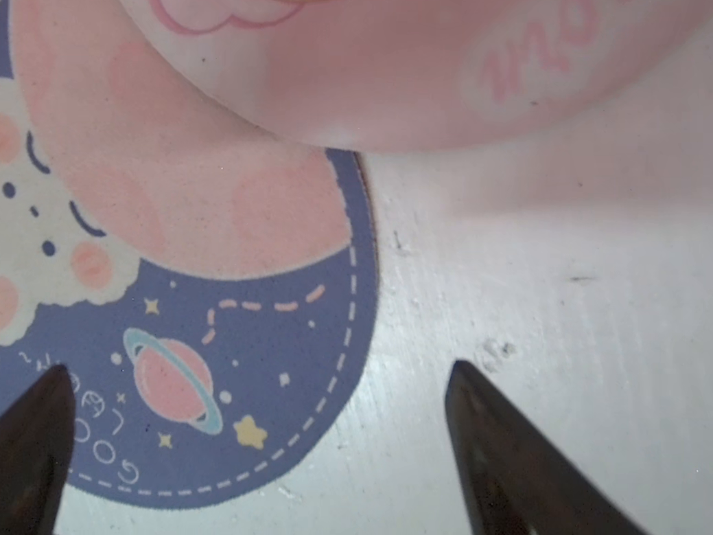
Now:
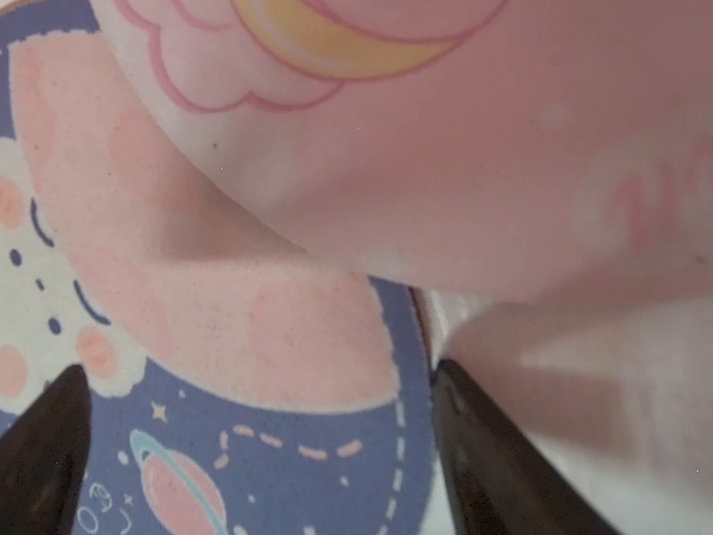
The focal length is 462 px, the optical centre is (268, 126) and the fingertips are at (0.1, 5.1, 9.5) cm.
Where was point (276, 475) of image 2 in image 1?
[256, 335]
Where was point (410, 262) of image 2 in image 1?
[354, 133]
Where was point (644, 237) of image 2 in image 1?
[502, 93]
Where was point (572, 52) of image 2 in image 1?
out of view
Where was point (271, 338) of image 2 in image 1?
[251, 217]
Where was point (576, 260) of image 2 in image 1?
[463, 116]
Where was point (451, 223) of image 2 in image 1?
[382, 101]
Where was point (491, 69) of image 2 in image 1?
out of view
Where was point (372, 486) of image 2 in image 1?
[332, 322]
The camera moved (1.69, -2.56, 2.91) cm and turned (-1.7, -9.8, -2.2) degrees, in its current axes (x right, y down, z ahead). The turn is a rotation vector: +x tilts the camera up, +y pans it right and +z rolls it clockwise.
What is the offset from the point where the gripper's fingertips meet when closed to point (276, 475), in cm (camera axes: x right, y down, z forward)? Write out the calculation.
Match in image 1: (256, 335)
Lens distortion: small
Corrected for the turn = (256, 335) rotated by (1.7, 9.8, 2.2) degrees = (327, 321)
Shift in y = 321 - 475 = -154 px
Pixels from centre = 321 - 126 = 195 px
Depth = (focal length * move down - pixels from centre * move ahead) / shift = (462 * (-2.56) - 195 * 2.91) / (-154) = (-1182.72 - 567.45) / (-154) = -1750.17 / (-154) = 11.4 cm
Right of the camera: about 0.2 cm
Down from the camera: about 8.0 cm
From the fingertips = (right, down, depth) - fingertips = (0.2, 8.0, 11.4) - (0.1, 5.1, 9.5) = (0.1, 2.9, 1.9) cm
Would closing now pinch that exact spot? no
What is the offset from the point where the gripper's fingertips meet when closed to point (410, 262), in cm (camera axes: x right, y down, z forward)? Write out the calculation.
Match in image 1: (354, 133)
Lens distortion: small
Corrected for the turn = (354, 133) rotated by (1.7, 9.8, 2.2) degrees = (439, 124)
Shift in y = 124 - 262 = -138 px
Pixels from centre = 124 - 126 = -2 px
Depth = (focal length * move down - pixels from centre * move ahead) / shift = (462 * (-2.56) - (-2) * 2.91) / (-138) = (-1182.72 - (-5.82)) / (-138) = -1176.9 / (-138) = 8.5 cm
Right of the camera: about 2.6 cm
Down from the camera: about 2.3 cm
From the fingertips = (right, down, depth) - fingertips = (2.6, 2.3, 8.5) - (0.1, 5.1, 9.5) = (2.5, -2.8, -1.0) cm
Would closing now pinch that exact spot? no
